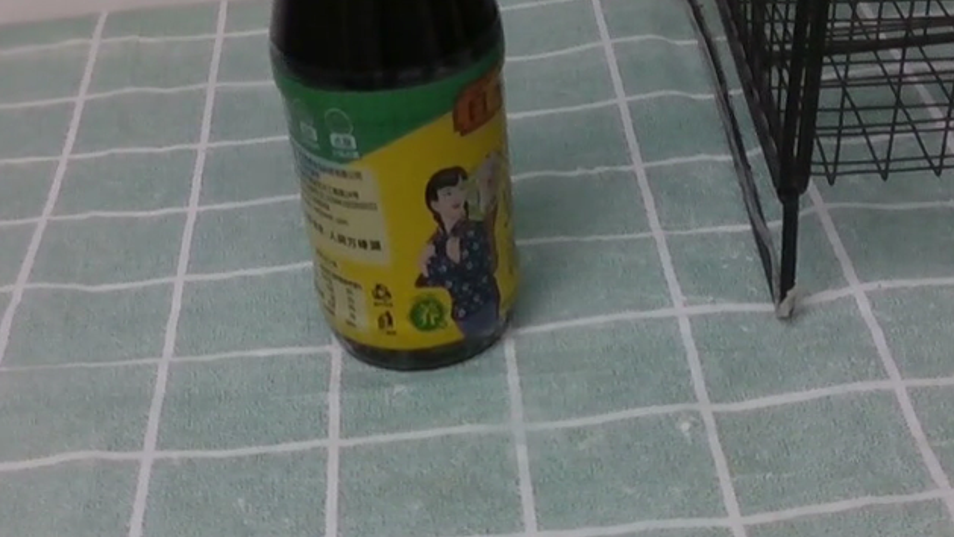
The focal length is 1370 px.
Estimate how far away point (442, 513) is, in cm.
33.2
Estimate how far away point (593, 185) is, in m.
0.435
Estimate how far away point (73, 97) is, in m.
0.506
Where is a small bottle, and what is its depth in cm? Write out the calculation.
Location: (384, 2)
Edges: (290, 136), (504, 121)
Size in the image = √((504 - 290)² + (136 - 121)²) = 215 px
True size ≈ 5.2 cm
Depth = focal length · true size / size in the image = 1370 · 5.2 / 215 = 33.1 cm
